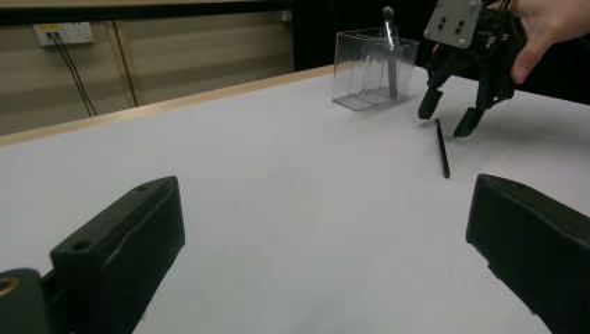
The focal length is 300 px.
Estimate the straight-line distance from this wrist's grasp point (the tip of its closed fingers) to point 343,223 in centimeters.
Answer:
14.1

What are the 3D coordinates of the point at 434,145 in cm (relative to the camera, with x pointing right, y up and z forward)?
(16.8, 2.7, 36.4)

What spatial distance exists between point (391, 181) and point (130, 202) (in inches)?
10.25

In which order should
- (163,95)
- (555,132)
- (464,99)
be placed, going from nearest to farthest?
1. (555,132)
2. (464,99)
3. (163,95)

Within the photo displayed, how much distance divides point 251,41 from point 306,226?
166.1 centimetres

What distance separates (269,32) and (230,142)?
159.9 cm

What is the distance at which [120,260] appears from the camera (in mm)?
61

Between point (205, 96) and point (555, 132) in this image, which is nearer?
point (555, 132)

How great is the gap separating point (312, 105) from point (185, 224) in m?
0.286

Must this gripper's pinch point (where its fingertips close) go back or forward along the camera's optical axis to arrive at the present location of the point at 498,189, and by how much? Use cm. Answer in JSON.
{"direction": "back", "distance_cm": 3.4}

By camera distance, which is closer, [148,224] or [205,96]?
[148,224]

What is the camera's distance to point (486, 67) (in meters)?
0.326

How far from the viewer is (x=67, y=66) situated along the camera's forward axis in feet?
3.845

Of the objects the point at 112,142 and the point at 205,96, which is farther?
the point at 205,96

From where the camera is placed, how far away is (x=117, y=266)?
0.198 ft

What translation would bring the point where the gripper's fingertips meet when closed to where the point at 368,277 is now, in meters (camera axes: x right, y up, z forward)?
(0.039, -0.066, 0.089)

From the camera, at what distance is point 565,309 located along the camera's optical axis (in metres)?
0.062

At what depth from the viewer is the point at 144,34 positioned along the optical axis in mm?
1318

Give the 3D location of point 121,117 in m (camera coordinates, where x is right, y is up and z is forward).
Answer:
(-0.262, 0.076, 0.452)

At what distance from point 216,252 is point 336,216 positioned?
0.100 metres

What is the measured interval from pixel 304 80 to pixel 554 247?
0.530 meters

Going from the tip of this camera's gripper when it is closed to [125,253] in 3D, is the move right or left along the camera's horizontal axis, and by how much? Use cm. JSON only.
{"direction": "left", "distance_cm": 4.5}

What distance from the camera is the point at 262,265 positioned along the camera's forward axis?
8.21 inches

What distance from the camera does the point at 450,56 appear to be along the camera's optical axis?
357mm

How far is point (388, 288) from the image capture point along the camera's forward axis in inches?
7.72

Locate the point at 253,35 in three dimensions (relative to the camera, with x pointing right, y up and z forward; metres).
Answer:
(-0.234, 0.745, 1.695)

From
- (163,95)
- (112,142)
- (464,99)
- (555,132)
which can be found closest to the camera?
(112,142)
